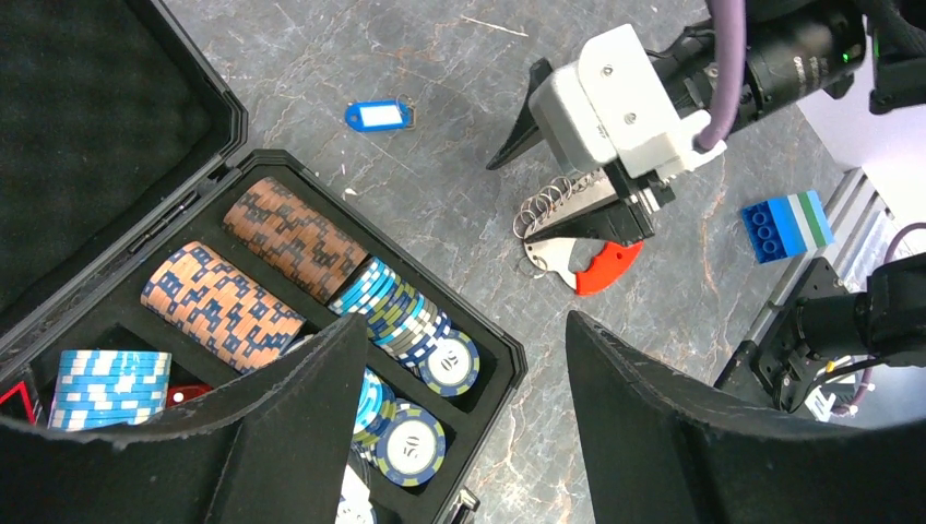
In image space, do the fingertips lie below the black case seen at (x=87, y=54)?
yes
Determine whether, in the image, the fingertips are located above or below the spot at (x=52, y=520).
above
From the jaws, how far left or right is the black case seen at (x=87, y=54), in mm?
left by 172
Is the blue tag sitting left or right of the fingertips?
left
